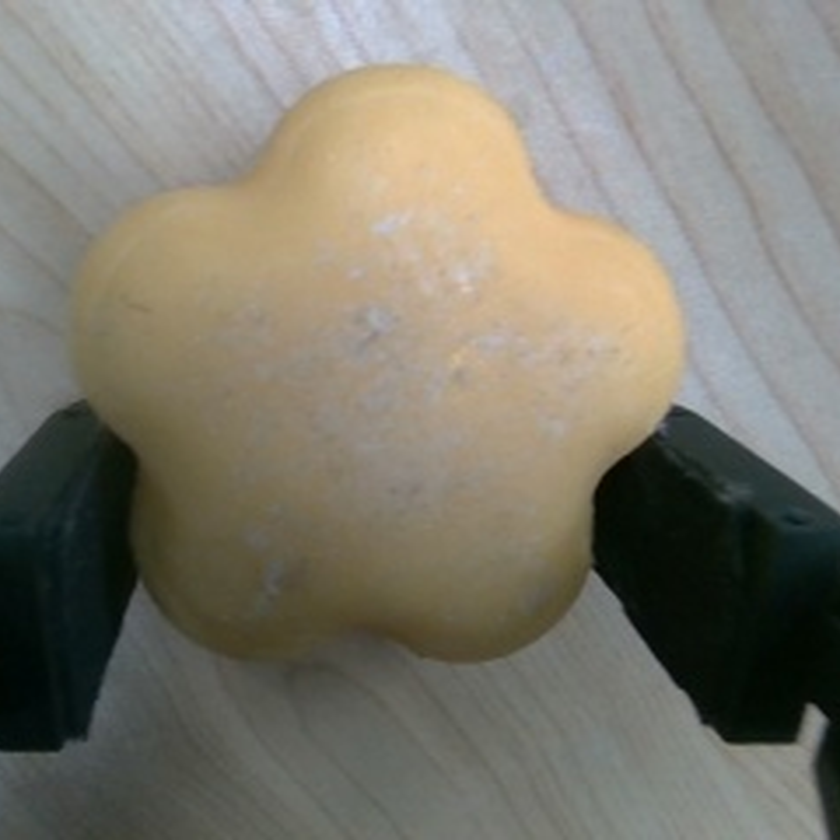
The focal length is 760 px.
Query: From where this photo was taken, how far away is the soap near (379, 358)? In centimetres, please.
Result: In camera coordinates, the soap near (379, 358) has a depth of 6.7 centimetres.
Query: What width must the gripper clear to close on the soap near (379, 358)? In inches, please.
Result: From the image, the width of the soap near (379, 358) is estimated at 2.3 inches.
